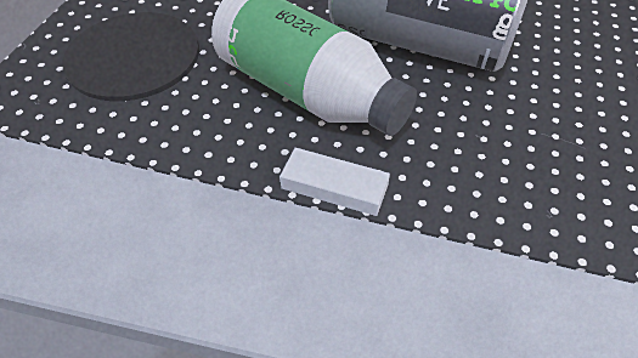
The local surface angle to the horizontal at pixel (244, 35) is 53°.
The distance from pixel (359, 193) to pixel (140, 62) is 18.7cm.
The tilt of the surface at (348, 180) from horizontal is 0°.
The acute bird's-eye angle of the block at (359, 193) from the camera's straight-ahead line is 67°.
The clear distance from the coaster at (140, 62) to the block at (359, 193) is 10.7cm.
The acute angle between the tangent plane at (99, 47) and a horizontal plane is 0°.
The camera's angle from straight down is 37°.
